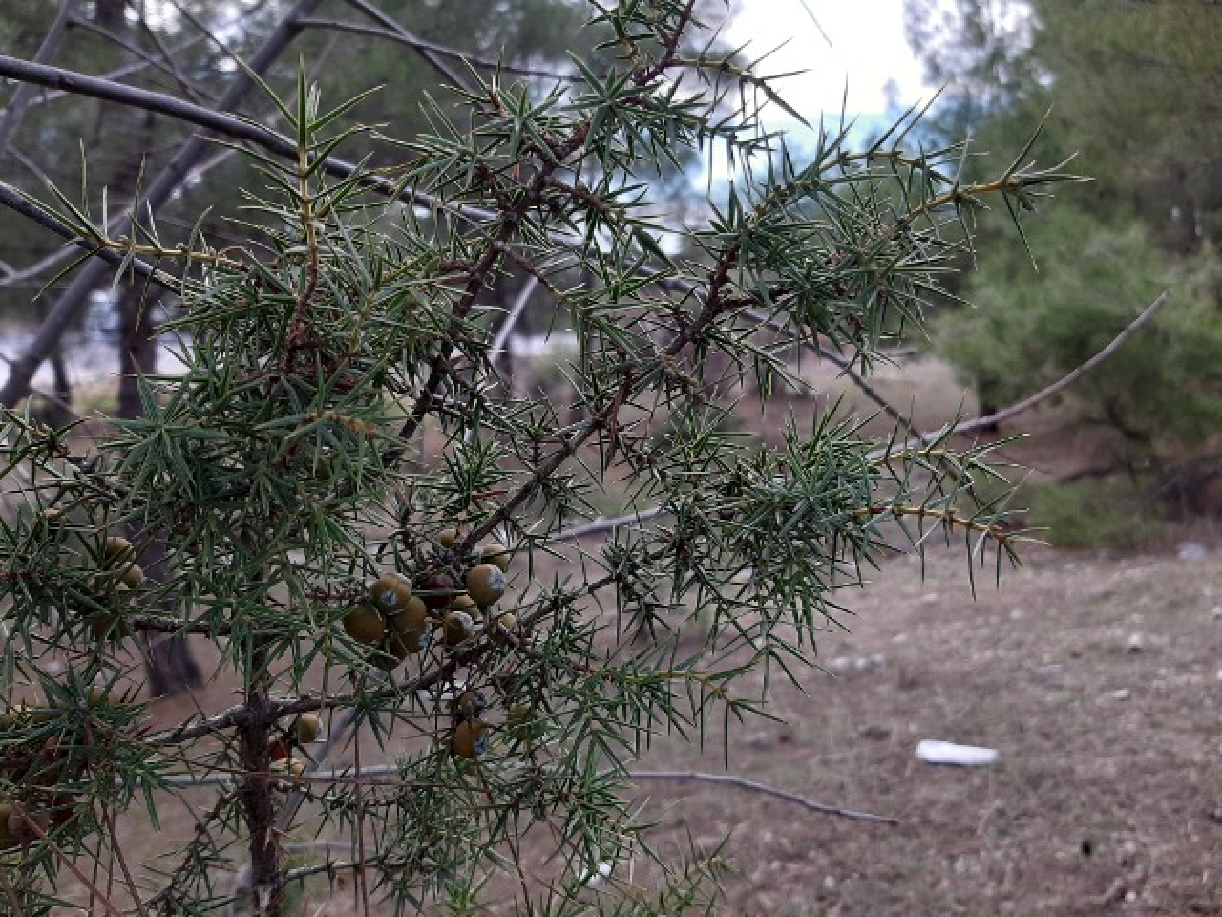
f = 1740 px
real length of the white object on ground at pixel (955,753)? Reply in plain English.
The maximum extent of the white object on ground at pixel (955,753) is roughly 0.22 m.
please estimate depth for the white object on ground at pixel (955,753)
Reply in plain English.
Looking through the camera, the white object on ground at pixel (955,753) is about 4.63 m away.
